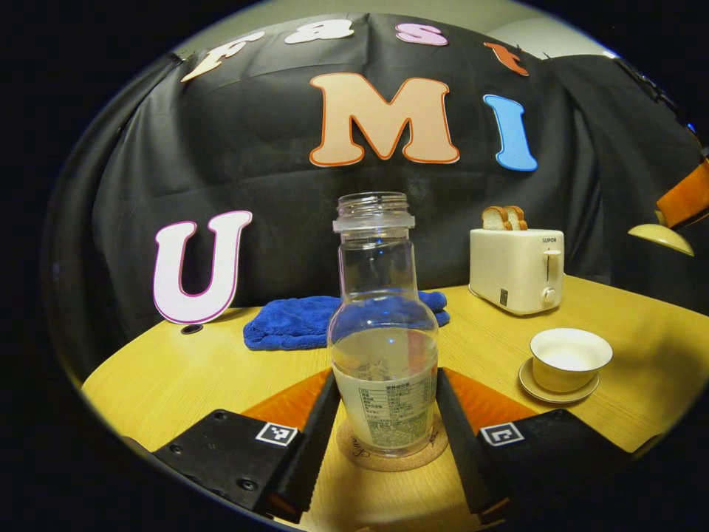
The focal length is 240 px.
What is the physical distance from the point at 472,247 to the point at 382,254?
1.486 feet

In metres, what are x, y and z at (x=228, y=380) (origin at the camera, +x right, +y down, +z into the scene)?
(-0.166, 0.159, 0.236)

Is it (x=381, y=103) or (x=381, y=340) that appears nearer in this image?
(x=381, y=340)

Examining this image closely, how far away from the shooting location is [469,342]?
0.280 m

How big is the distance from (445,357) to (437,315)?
0.347 feet

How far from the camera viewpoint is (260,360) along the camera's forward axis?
0.290 meters

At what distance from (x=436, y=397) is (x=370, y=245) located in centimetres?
10.6

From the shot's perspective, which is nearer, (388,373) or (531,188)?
(388,373)

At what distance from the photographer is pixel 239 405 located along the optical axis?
0.190m

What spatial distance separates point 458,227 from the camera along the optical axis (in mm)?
524

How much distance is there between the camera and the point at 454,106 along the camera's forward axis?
0.436 m

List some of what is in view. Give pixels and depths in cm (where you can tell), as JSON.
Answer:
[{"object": "teacup lid", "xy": [659, 238]}, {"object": "white teacup", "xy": [571, 359], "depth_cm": 13.0}, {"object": "white toaster", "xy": [517, 270], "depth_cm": 31.4}, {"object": "folded blue cloth", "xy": [293, 321], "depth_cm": 35.4}, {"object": "round cork coaster", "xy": [360, 452]}, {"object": "yellow wooden table", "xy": [197, 376]}]

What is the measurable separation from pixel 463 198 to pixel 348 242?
0.509m

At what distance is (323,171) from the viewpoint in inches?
18.36

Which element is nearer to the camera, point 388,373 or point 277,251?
point 388,373

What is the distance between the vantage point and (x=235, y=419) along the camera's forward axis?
0.220ft

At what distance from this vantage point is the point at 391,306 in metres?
0.100

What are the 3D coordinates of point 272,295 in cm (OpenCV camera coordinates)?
(-19.9, 7.9, 53.8)
